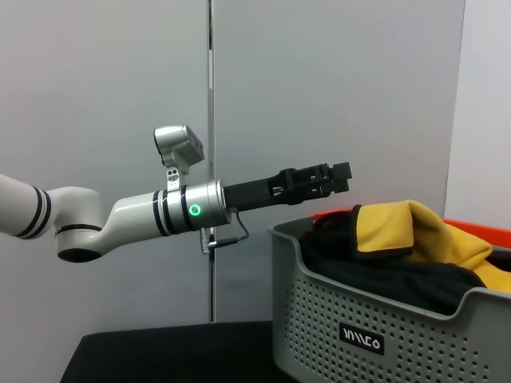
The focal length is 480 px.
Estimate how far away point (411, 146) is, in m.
0.82
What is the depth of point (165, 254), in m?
0.74
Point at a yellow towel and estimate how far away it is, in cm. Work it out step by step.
Location: (405, 223)
Opposite edges: (357, 219), (488, 254)
Size in the image = √((488 - 357)² + (254 - 219)²) = 136 px
Physical size ≈ 15.6 cm
Depth = focal length × physical size / size in the image = 480 × 15.6 / 136 = 55.1 cm
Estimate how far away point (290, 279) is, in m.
0.60
